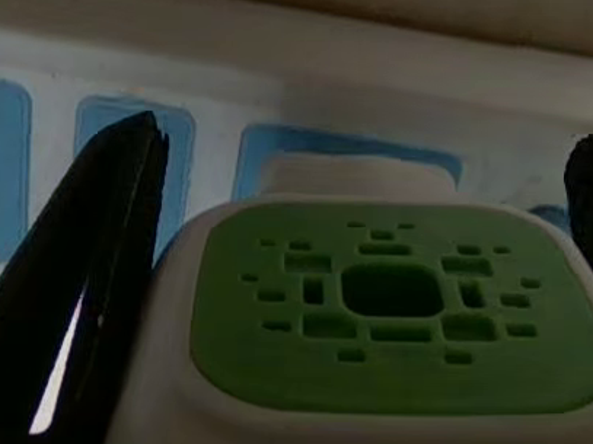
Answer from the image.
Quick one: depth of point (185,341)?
That's 80 millimeters.
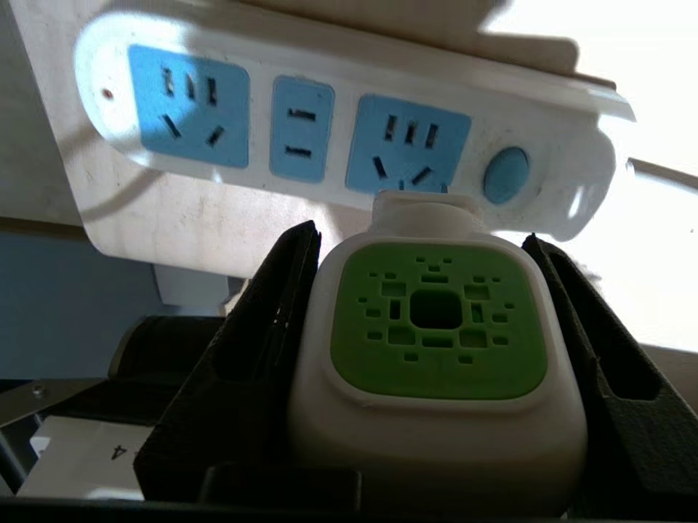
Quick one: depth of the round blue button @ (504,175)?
That's 170 millimeters.
